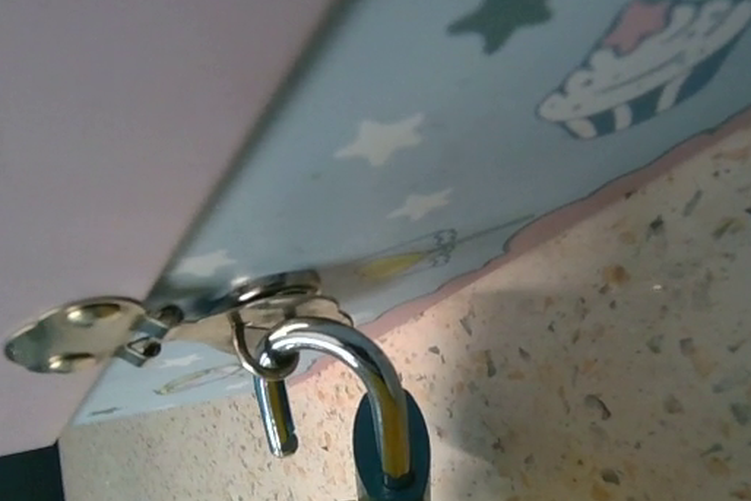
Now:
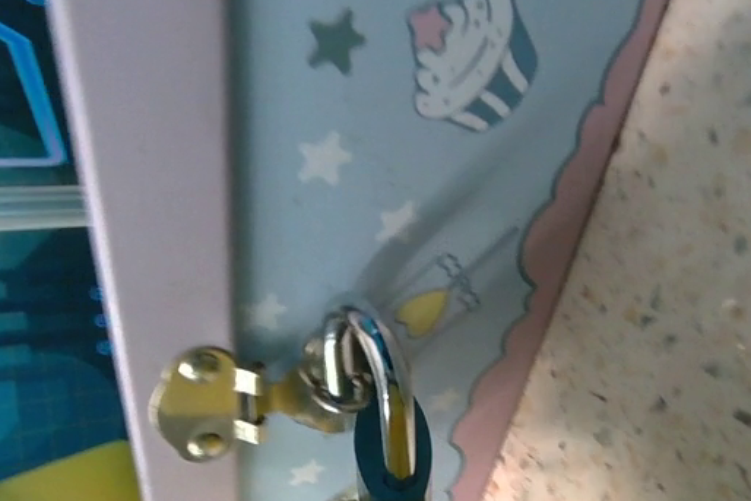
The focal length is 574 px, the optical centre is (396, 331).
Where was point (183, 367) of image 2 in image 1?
moved
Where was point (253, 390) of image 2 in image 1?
moved
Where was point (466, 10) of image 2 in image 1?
moved
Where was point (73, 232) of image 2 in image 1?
out of view
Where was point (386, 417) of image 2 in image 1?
moved
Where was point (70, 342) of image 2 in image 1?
out of view
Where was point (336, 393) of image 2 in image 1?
moved
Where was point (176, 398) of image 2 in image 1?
moved
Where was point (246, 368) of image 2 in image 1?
moved
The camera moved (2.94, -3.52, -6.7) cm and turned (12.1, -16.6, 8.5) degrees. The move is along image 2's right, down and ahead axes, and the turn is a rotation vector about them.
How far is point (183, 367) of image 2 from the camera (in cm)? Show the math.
In image 1: it moved, so can't triangulate
Depth by eye: about 8.2 cm
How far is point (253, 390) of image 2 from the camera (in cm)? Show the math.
In image 1: it moved, so can't triangulate
Depth by eye: about 8.8 cm
